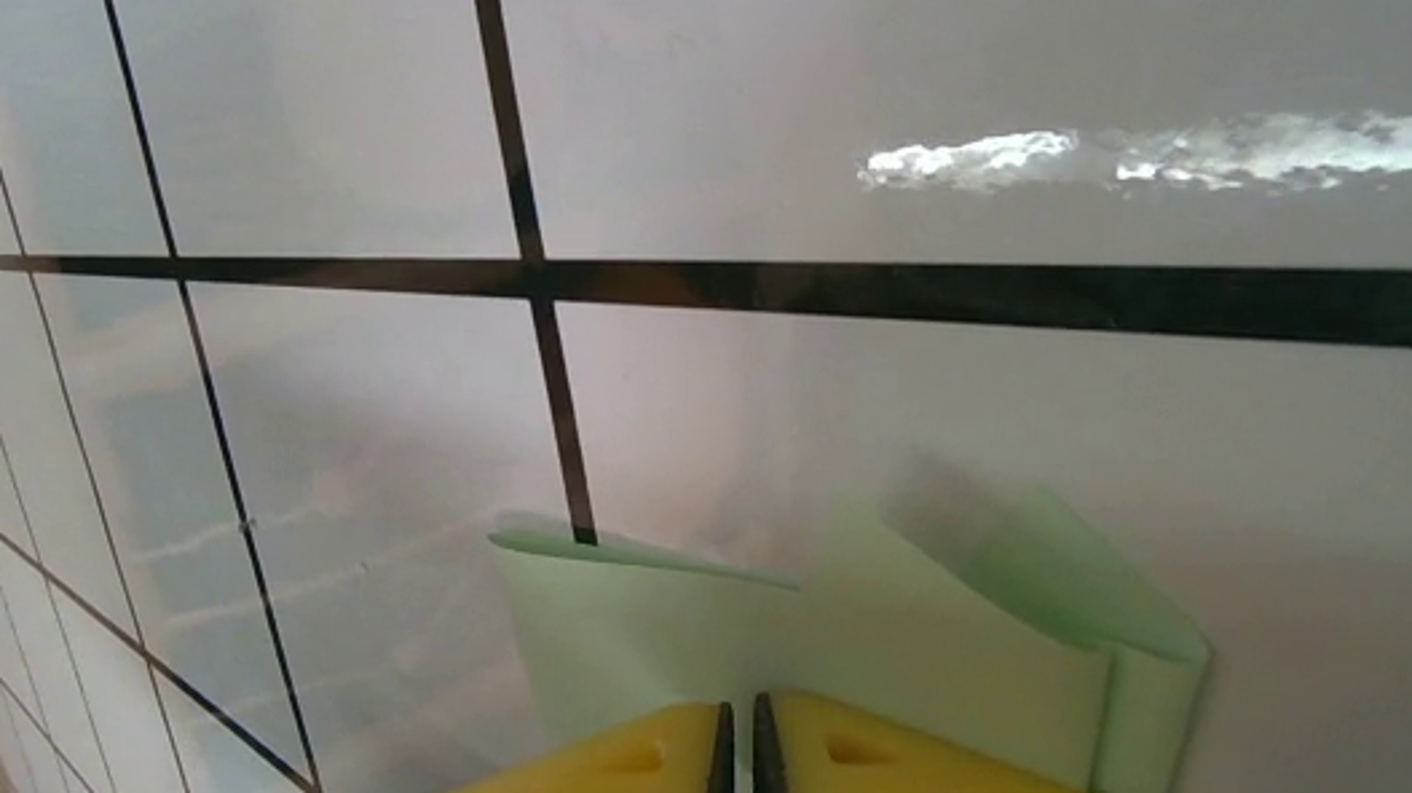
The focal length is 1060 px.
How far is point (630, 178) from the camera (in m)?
0.088
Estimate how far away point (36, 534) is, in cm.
32.4
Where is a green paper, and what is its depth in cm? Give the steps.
Position in the image: (1051, 566)
Edge pixels: (1018, 501), (1178, 765)
Size in pixels = √((1178 - 1018)² + (765 - 501)²) = 309 px
Physical size ≈ 1.9 cm
Depth = focal length · physical size / size in pixels = 1060 · 1.9 / 309 = 6.5 cm
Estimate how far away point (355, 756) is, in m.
0.176
